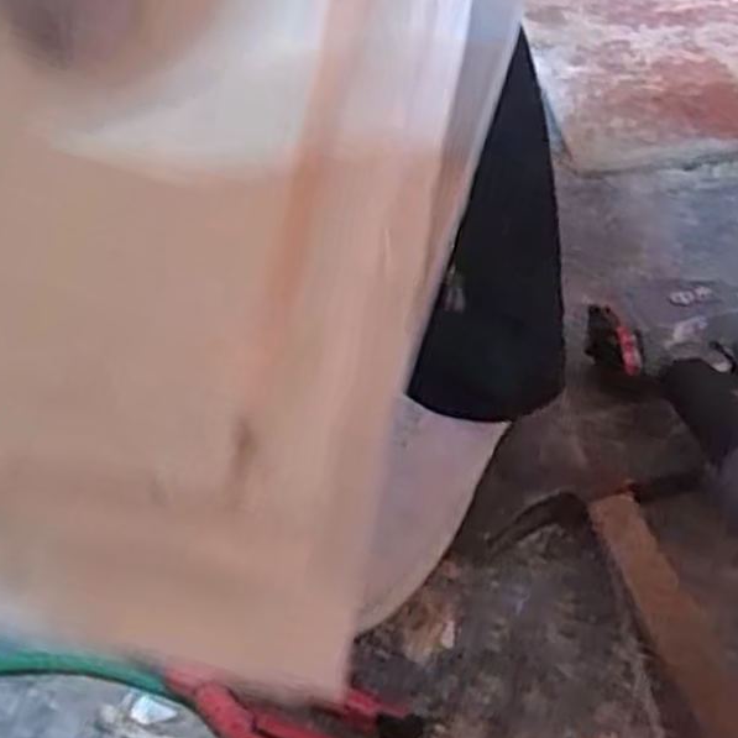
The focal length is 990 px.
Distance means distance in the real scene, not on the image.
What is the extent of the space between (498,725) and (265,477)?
37.5 centimetres

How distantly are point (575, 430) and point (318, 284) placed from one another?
459mm

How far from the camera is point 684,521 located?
2.059ft

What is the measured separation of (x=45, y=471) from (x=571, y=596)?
0.416 m

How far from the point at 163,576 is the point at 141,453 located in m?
0.045

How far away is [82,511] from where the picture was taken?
0.256 m

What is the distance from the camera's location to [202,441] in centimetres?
23.9

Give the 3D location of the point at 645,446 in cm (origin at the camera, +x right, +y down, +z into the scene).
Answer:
(18.6, 5.2, 65.9)

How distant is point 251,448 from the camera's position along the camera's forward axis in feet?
0.775

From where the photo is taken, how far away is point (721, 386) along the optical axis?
665 mm

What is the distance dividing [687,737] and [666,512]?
0.450 ft

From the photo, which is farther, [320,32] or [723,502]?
[723,502]

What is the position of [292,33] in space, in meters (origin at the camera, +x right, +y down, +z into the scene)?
(-0.019, -0.083, 0.240)

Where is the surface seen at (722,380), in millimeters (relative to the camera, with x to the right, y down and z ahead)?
(244, 9, 666)

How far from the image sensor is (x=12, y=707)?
1.996ft

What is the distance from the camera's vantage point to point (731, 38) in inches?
37.29

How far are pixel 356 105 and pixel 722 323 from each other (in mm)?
524

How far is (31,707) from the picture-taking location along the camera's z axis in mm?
607

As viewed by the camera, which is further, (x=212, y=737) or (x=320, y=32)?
(x=212, y=737)

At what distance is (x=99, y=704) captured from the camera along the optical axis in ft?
1.964
